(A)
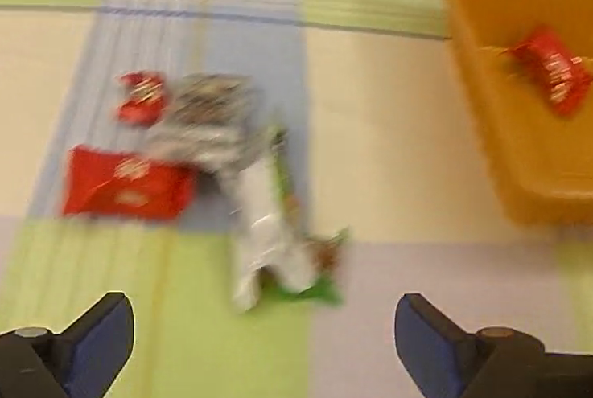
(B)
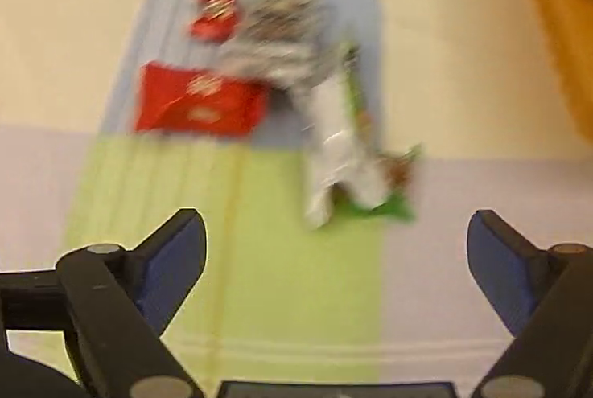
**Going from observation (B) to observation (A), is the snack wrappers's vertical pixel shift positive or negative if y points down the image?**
positive

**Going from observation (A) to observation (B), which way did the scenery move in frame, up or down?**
up

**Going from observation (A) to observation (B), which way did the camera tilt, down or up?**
down

